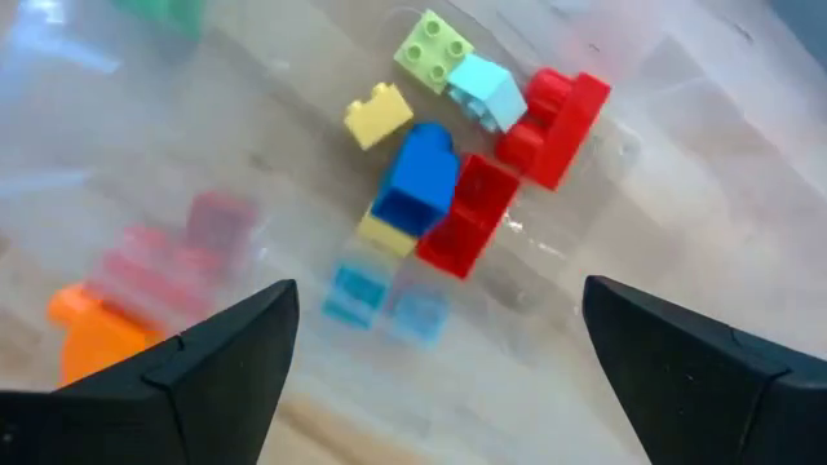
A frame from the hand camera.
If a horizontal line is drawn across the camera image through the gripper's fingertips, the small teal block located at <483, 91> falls above it.
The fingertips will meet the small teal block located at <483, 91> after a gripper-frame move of 26 mm right, 48 mm up and 134 mm forward.
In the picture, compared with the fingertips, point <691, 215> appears higher.
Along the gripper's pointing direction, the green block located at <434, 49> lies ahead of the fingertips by 150 mm.
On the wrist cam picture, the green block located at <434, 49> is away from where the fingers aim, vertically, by 68 mm up.
